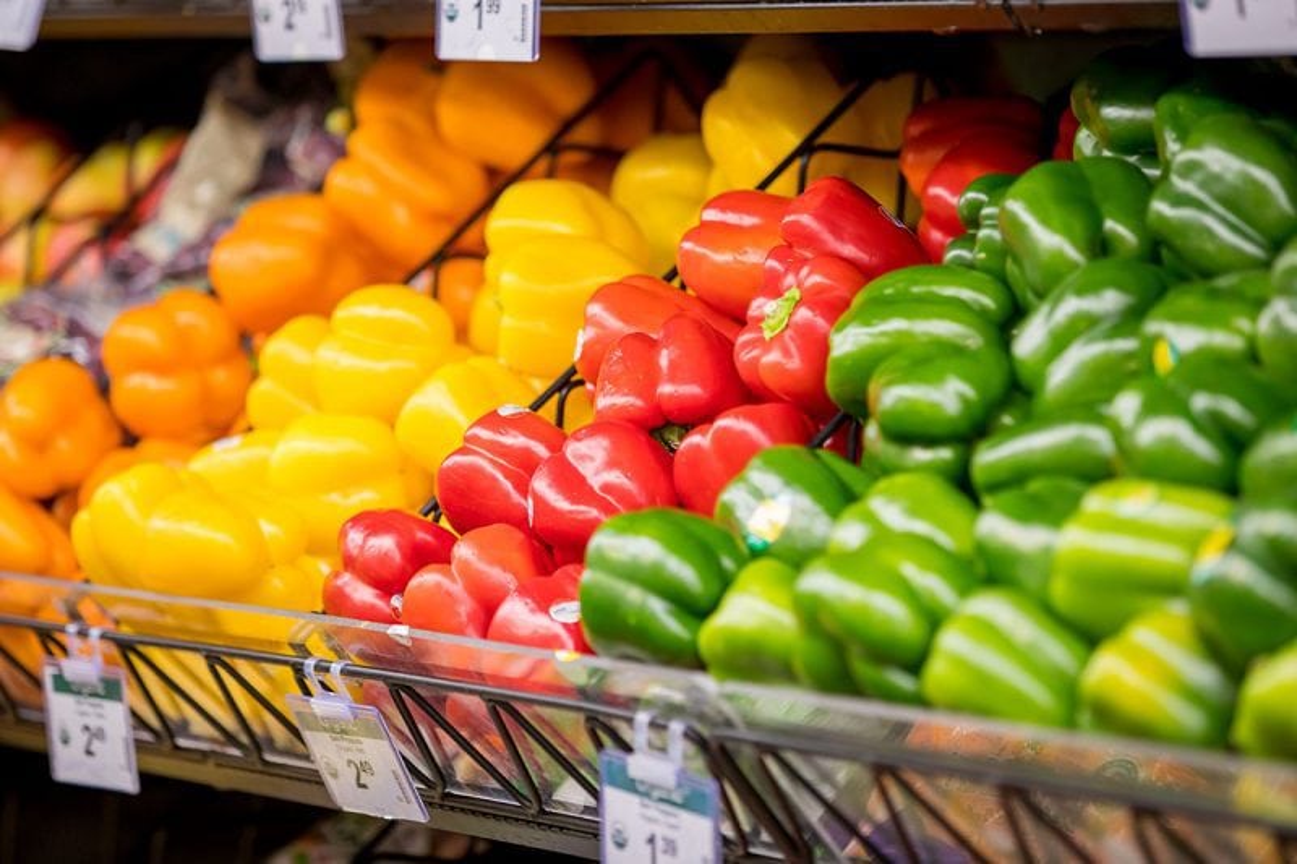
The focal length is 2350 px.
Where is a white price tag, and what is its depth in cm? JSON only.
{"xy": [357, 757], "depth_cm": 112.3}
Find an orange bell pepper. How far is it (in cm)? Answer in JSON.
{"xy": [289, 261], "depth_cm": 148.3}
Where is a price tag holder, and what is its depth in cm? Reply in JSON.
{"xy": [89, 720], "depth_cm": 125.4}
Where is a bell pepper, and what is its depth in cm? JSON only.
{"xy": [553, 266], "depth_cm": 132.6}
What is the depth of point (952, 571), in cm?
95.0
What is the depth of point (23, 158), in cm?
175.5
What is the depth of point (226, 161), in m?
1.614
